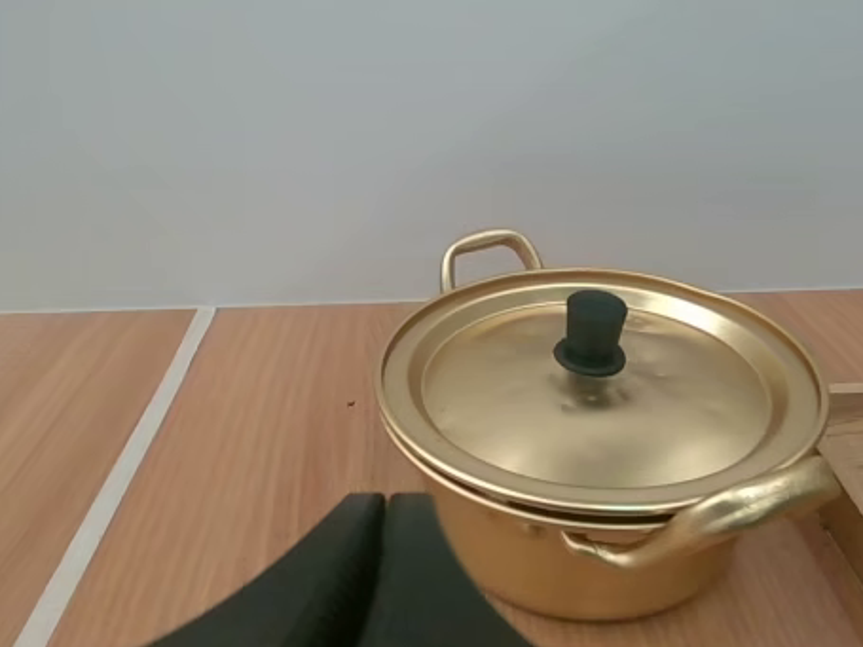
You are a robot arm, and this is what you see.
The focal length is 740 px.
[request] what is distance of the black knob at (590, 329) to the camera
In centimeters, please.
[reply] 27.4 cm.
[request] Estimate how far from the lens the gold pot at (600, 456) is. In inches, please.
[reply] 9.7 in.
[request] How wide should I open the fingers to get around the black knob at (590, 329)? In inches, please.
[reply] 0.8 in.
